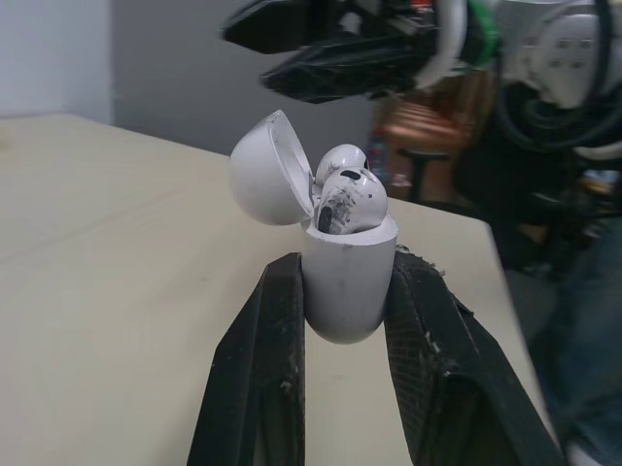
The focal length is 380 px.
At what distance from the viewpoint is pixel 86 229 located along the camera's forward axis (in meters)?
0.361

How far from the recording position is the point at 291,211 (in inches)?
2.98

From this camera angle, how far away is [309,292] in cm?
8.0

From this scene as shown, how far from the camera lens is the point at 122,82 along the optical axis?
31.81 inches

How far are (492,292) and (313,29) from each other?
31.3 centimetres

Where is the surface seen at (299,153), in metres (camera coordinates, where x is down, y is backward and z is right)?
(-0.018, -0.085, -0.003)

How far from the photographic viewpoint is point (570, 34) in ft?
0.721

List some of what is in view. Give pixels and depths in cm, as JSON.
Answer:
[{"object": "lid", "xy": [261, 171], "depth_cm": 7.2}]

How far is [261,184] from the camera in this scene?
7.3cm

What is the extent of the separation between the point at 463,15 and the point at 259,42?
0.105 meters

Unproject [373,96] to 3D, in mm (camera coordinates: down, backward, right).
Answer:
(-80, -220, 34)

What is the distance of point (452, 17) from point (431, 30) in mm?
11

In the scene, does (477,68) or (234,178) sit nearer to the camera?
(234,178)

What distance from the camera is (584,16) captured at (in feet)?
0.699

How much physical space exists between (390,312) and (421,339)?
0.050 feet

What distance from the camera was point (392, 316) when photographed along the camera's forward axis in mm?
78

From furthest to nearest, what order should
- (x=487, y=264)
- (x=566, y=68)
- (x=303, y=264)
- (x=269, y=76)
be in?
(x=487, y=264) → (x=566, y=68) → (x=269, y=76) → (x=303, y=264)
